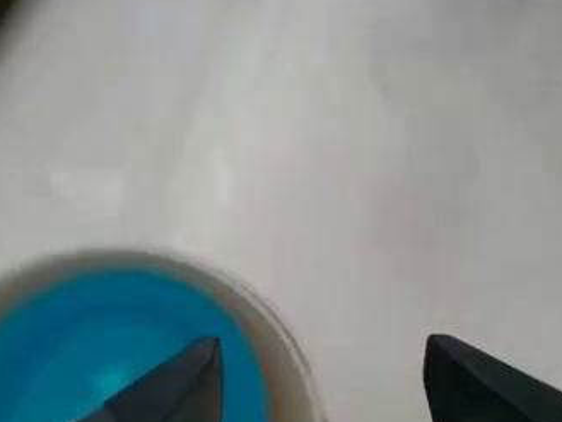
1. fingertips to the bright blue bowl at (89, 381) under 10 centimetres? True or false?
False
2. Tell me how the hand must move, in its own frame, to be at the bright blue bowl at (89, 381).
Left: 9.3 centimetres, then down: 7.7 centimetres, then forward: 11.7 centimetres
